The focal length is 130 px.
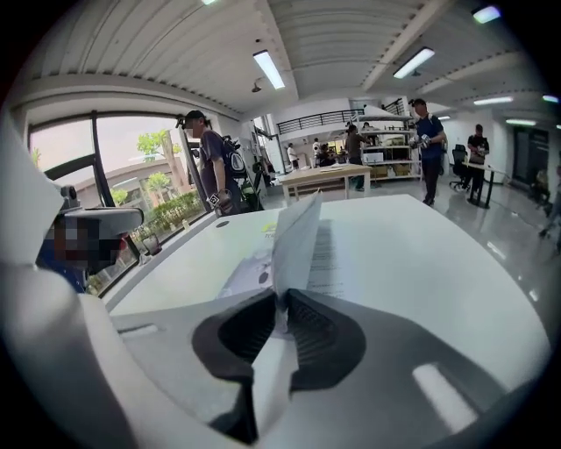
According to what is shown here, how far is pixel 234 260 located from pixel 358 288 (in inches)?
9.25

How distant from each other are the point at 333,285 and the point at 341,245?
0.092 meters

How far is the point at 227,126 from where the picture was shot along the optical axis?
113.78 inches

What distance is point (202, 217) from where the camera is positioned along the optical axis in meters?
2.473

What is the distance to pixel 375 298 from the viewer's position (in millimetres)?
129

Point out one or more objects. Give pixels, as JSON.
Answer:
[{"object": "book", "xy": [298, 237]}]

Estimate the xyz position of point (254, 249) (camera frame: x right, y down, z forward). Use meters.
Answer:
(-0.057, 0.051, 0.268)

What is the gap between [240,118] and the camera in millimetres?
3421

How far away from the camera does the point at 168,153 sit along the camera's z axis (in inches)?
70.05

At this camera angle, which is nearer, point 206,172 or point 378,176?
point 206,172

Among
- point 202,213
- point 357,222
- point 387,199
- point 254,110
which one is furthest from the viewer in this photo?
point 254,110

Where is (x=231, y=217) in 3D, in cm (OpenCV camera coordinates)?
(-21.9, -3.3, 55.6)

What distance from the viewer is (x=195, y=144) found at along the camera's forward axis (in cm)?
227.4

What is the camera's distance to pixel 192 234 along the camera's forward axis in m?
1.989

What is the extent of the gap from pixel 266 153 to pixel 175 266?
15.845 feet

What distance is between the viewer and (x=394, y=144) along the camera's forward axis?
2.559 m

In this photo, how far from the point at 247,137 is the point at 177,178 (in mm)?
2984

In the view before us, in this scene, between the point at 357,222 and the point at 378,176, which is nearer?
the point at 357,222
